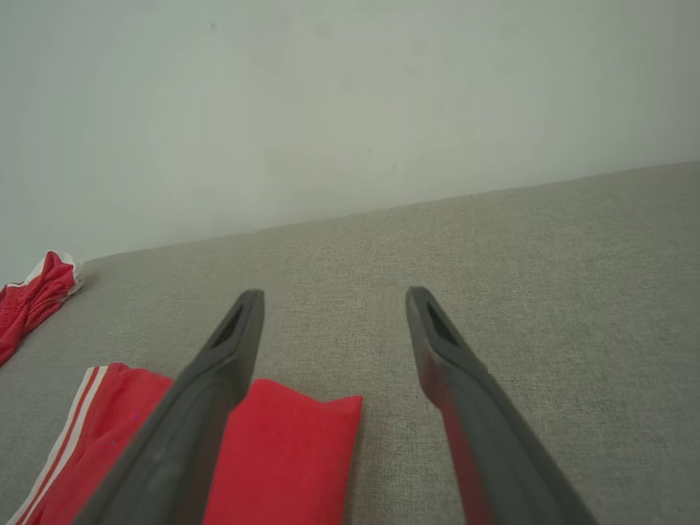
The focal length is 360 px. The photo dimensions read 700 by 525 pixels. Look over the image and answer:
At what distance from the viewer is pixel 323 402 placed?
0.22 metres

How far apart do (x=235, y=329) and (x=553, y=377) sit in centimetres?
18.3

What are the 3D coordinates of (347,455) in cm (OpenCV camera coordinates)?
(-0.2, 10.3, 18.9)

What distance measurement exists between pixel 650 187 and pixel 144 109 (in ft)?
2.19

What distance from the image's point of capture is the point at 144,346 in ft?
1.03

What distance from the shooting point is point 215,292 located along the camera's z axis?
353mm

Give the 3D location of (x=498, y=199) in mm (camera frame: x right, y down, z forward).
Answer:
(154, -66, 371)

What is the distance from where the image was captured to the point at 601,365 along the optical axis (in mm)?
194

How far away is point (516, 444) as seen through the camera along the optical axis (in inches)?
2.40

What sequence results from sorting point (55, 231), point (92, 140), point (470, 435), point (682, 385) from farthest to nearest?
point (55, 231) > point (92, 140) > point (682, 385) > point (470, 435)

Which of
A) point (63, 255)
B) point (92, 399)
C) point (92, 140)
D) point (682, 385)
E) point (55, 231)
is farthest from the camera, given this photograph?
point (55, 231)

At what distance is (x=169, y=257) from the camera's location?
463mm

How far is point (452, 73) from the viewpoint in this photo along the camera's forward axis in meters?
0.45

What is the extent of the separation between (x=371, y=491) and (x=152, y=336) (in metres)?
0.24

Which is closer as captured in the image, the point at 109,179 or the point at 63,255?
the point at 63,255

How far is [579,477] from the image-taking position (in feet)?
0.52

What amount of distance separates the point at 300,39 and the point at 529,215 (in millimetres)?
359

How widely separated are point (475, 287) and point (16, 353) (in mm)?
487

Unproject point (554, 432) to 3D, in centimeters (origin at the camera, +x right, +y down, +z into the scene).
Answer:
(10.1, 8.5, 17.5)

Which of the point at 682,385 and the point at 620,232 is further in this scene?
the point at 620,232

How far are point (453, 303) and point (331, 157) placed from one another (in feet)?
1.17

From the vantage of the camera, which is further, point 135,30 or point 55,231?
point 55,231

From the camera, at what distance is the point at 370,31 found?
0.43 meters
